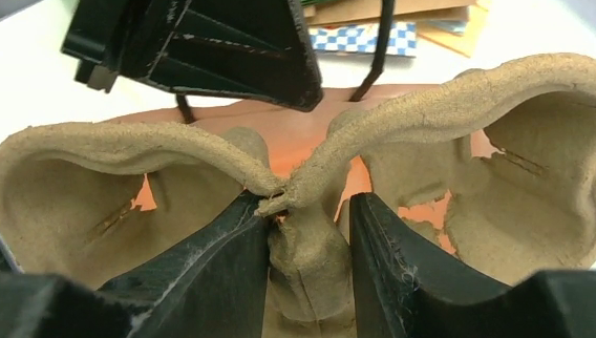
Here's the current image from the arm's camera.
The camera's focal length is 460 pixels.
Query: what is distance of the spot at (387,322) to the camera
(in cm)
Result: 7.3 centimetres.
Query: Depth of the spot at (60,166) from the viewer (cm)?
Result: 14.4 centimetres.
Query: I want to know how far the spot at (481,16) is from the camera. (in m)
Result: 0.571 metres.
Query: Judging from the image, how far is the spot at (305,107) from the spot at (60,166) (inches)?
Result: 3.9 inches.
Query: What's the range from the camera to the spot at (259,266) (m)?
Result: 0.116 metres.
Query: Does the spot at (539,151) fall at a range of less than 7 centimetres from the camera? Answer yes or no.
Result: No.
